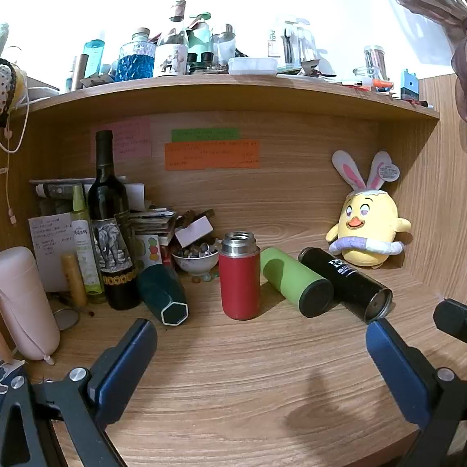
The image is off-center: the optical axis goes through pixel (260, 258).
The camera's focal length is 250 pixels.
> With axes x right, y down, z forward, give the vector in m that goes from the camera to the black cylindrical flask.
[0.136, 0.054, 0.384]
> Suppose the camera sits at the origin with axes x right, y down, z forward. Where, in m, is the dark teal hexagonal cup?
[-0.142, 0.066, 0.345]
> Express the location of the dark wine bottle relative to the camera as a 3D vector in m, with the axes being x right, y down, z forward.
[-0.226, -0.023, 0.335]
> What is the camera-relative position of the lime-green cylindrical tumbler, in m, with the axes x right, y down, z forward?
[0.052, 0.056, 0.384]
